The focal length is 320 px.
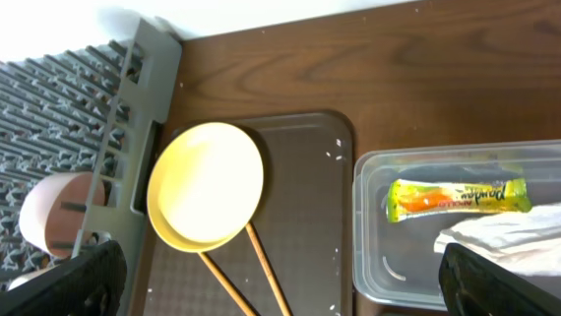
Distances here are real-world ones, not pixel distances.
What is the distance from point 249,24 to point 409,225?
0.396 m

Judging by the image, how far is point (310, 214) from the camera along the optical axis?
0.403 m

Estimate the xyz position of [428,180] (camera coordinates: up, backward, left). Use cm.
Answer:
(-2.6, -36.6, -17.0)

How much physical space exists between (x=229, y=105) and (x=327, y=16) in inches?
8.13

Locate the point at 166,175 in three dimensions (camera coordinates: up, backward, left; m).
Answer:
(-0.027, -0.492, 0.175)

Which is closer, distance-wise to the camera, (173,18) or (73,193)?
(73,193)

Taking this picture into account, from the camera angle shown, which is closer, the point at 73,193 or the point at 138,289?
the point at 73,193

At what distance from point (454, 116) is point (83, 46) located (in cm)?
66.5

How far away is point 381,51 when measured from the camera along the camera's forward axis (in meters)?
0.443

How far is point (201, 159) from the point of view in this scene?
1.585ft

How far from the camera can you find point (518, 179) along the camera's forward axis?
321 mm

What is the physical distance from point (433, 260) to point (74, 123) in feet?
2.051

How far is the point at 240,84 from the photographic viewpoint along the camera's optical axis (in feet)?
1.668

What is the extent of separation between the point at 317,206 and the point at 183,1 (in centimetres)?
37.3

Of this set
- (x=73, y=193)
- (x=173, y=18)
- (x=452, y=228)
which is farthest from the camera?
(x=173, y=18)

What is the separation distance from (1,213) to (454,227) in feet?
2.419

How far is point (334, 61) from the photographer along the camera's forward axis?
1.522 ft

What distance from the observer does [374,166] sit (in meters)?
0.390

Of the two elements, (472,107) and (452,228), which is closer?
(452,228)

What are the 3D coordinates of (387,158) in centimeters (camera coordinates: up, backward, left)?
(0.0, -38.8, -12.9)

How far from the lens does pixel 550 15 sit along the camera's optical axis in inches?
15.05

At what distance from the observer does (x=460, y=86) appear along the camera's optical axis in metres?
0.392

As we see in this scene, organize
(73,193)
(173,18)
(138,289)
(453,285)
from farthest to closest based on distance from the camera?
(173,18) > (138,289) > (73,193) > (453,285)
